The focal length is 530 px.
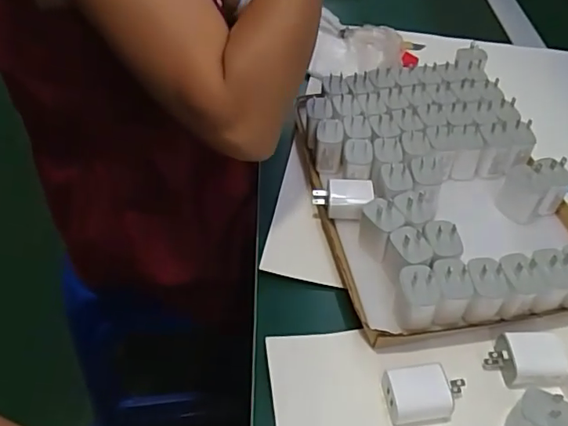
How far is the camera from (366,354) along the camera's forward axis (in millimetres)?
474

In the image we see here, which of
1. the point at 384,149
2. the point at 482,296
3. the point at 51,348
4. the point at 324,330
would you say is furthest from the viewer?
the point at 51,348

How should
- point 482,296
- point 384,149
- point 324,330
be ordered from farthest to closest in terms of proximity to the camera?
point 384,149
point 324,330
point 482,296

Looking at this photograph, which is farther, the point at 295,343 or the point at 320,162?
the point at 320,162

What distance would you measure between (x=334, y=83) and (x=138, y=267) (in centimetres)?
34.0

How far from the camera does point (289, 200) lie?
0.592 m

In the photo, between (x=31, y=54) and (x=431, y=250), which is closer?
(x=431, y=250)

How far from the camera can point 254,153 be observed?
0.474 m

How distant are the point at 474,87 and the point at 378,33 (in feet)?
0.667

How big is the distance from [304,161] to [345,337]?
0.719 feet

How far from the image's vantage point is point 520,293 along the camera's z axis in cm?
44.8

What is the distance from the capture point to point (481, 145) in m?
0.561

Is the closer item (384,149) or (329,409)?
(329,409)

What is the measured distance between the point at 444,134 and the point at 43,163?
1.499ft

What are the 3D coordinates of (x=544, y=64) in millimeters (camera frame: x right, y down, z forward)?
(392, -223, 779)

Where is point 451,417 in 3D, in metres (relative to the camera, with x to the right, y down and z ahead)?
(0.139, 0.170, 0.442)

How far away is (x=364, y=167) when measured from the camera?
549 millimetres

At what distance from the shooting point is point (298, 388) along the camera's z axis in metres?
0.462

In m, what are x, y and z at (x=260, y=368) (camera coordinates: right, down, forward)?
(-0.020, 0.134, 0.465)

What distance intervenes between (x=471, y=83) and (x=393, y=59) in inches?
4.69

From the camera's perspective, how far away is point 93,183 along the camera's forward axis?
62.5cm

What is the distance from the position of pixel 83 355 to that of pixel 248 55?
58.9 centimetres

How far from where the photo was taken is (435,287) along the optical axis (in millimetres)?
444
